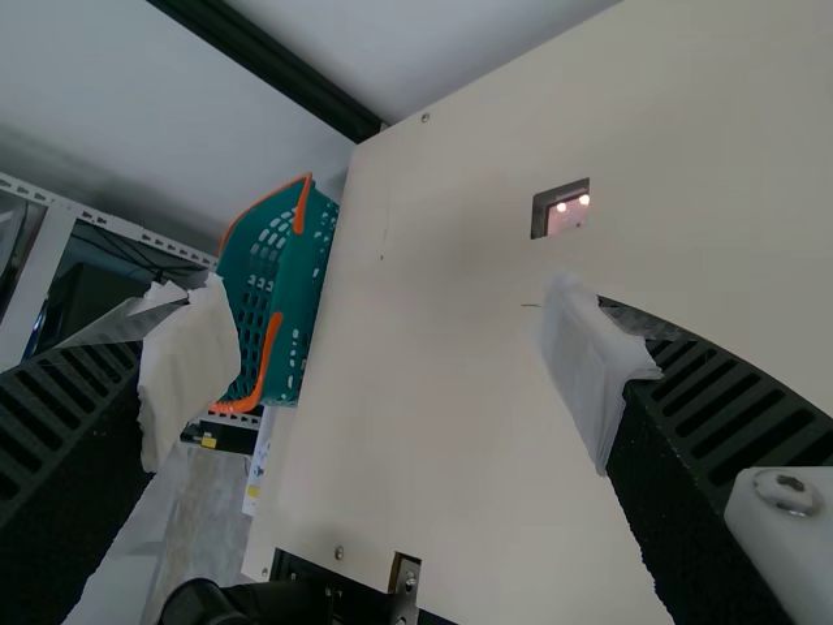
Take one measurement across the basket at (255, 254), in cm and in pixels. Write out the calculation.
Actual size ≈ 37.7 cm
Opposite edges: (240, 411), (289, 182)
Size in the image = √((289 - 240)² + (411 - 182)²) = 234 px
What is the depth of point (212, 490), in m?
2.349
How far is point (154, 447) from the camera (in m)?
0.084
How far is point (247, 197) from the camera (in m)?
1.132
